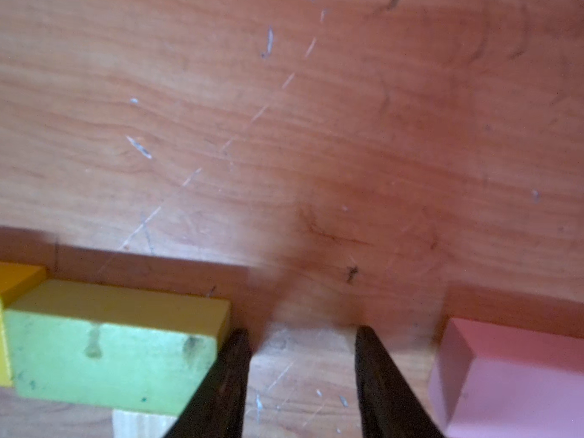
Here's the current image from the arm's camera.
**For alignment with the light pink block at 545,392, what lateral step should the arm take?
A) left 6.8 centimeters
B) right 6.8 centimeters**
B) right 6.8 centimeters

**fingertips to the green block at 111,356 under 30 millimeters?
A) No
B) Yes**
A) No

